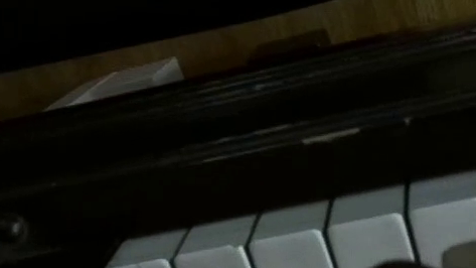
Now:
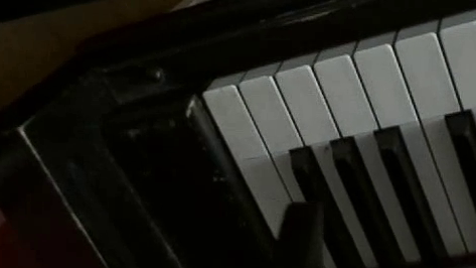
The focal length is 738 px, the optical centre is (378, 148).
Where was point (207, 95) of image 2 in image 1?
out of view
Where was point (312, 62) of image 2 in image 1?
[323, 222]
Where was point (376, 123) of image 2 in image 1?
out of view
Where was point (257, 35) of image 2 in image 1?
[215, 166]
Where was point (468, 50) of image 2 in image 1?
out of view
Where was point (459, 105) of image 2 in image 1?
out of view
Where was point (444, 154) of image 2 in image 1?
out of view
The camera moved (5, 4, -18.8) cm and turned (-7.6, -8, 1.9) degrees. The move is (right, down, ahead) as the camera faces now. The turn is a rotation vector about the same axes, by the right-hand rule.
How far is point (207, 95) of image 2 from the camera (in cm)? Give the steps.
Same point in image 1: out of view, so can't triangulate
Depth by eye ≈ 41.4 cm
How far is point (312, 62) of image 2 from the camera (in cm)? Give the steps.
Same point in image 1: (323, 222)
Lens distortion: small
With the camera's turn undone = (323, 222) rotated by (7.6, 8, -1.9) degrees = (427, 124)
Disparity in x = 427 - 312 = 115 px
Pixels from centre = 427 - 378 = 49 px
Depth = (focal length × move right - pixels from centre × move ahead) / disparity = (738 × 5 - 49 × (-18.8)) / 115 = (3690 - (-921.2)) / 115 = 4611.2 / 115 = 40.1 cm
